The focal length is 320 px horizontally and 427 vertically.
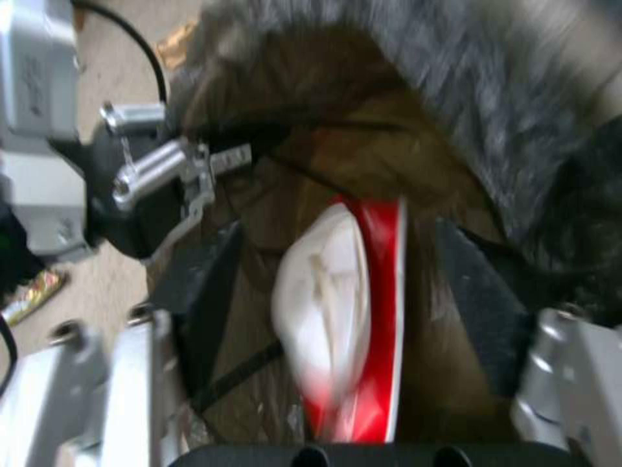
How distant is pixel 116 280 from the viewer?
80.2 cm

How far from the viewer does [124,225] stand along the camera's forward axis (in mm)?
201

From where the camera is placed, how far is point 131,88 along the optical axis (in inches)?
44.37

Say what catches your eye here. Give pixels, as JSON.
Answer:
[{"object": "red-and-white paper cup", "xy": [344, 312]}]

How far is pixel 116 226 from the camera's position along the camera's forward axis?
0.20m

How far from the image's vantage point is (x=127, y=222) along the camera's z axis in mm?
201

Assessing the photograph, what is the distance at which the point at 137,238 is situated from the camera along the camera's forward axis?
0.21 metres
